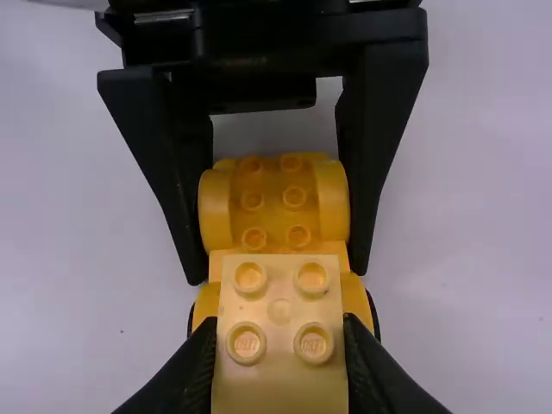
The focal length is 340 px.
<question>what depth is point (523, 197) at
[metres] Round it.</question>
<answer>0.15 m, roughly.</answer>
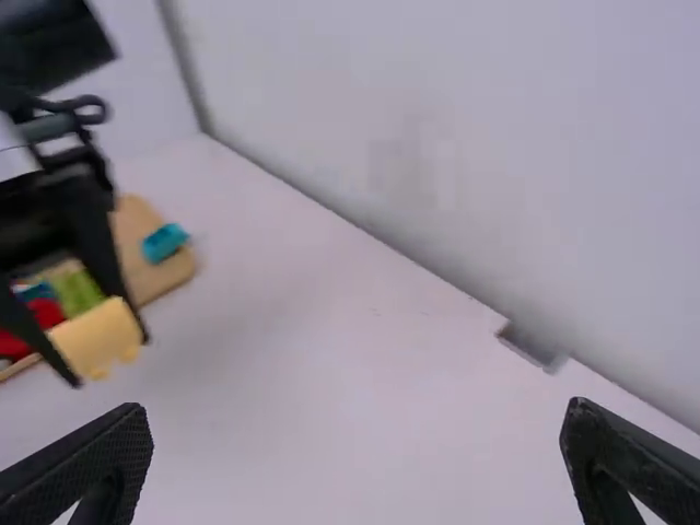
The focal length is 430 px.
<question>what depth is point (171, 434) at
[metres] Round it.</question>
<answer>0.38 m, roughly.</answer>
